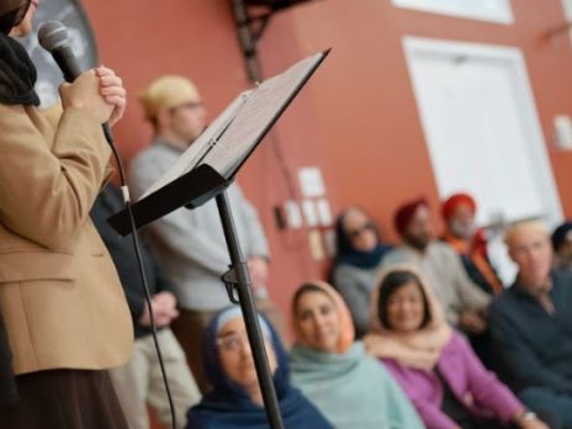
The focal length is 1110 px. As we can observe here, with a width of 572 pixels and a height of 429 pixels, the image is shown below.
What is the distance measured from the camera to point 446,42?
622 cm

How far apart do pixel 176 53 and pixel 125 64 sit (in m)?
0.31

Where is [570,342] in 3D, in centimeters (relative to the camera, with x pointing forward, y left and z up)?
(444, -113, -51)

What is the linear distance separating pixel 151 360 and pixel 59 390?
7.40 feet

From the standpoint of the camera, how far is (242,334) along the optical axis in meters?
2.87

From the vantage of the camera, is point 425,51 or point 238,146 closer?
point 238,146

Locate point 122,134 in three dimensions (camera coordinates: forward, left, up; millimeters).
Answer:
(4069, 598, 291)

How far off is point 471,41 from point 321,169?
6.29 feet

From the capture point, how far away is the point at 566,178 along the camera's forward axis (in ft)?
23.3

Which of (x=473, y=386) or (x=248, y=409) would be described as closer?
(x=248, y=409)

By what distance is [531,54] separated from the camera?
23.3 ft

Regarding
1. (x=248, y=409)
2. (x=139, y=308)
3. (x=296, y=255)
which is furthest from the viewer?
(x=296, y=255)

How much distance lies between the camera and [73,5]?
3929mm

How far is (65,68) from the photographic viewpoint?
1644 mm

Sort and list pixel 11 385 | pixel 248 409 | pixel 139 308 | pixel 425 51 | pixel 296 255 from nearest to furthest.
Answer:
pixel 11 385
pixel 248 409
pixel 139 308
pixel 296 255
pixel 425 51

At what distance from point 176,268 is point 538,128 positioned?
361 centimetres

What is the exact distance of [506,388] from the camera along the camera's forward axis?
13.0ft

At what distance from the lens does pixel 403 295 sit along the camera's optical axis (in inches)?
156

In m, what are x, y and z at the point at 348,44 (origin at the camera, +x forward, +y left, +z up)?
(5.38, -0.30, 0.82)

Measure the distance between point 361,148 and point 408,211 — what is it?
385 mm

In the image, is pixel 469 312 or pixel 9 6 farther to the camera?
pixel 469 312

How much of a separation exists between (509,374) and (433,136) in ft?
6.65

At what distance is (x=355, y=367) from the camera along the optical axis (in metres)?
3.52
